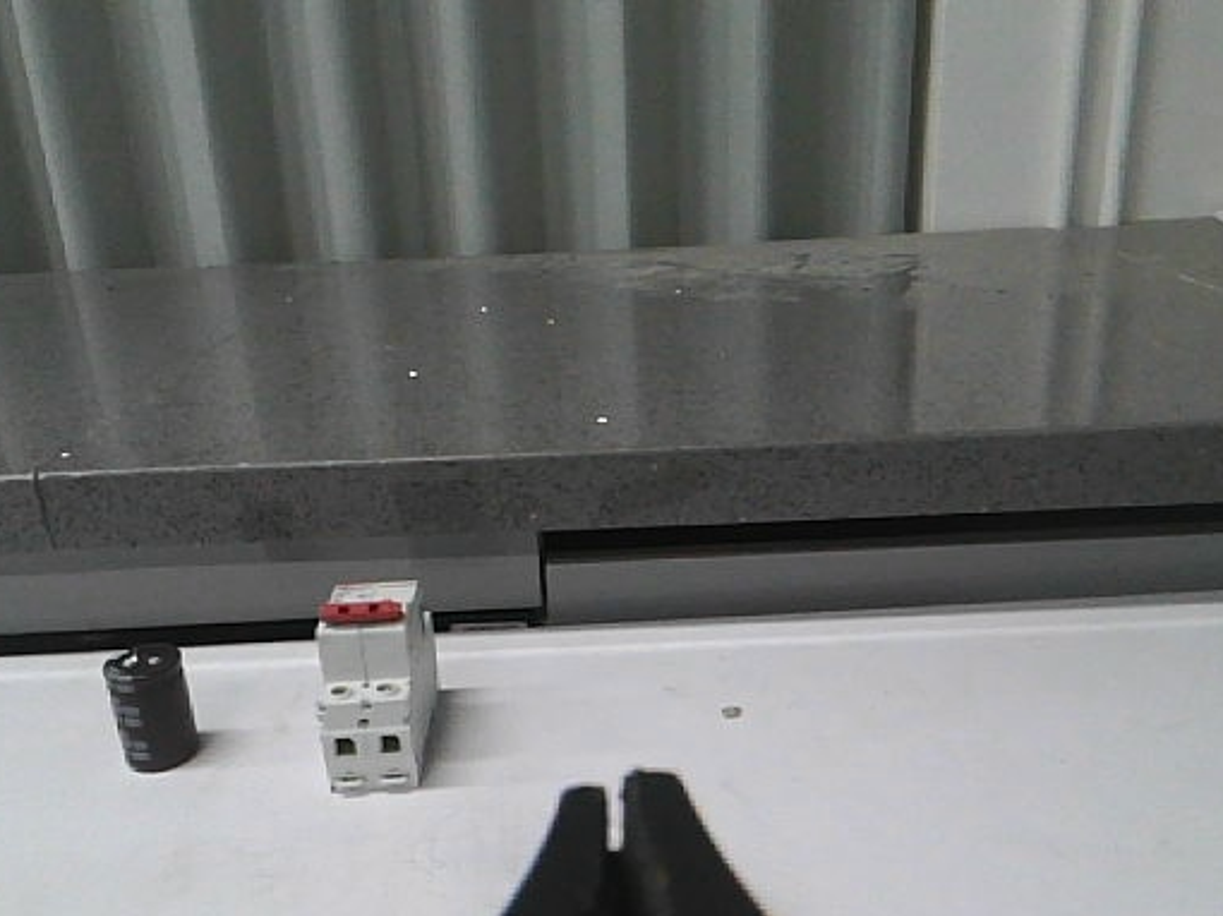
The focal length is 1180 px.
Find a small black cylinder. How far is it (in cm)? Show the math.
Pixel: (147, 684)
Opposite edges: (138, 649), (167, 767)
Size in the image = sqrt((167 - 138)^2 + (767 - 649)^2) = 122 px
Physical size: about 5.0 cm
Distance = focal length * physical size / size in the image = 1180 * 5.0 / 122 = 48.4 cm
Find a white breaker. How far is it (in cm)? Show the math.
Pixel: (375, 646)
Opposite edges: (376, 583), (376, 790)
Size in the image = 790 - 583 = 207 px
Physical size: about 8.2 cm
Distance = focal length * physical size / size in the image = 1180 * 8.2 / 207 = 46.7 cm
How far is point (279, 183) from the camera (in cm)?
108.4
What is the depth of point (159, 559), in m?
0.572
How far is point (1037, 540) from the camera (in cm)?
58.0
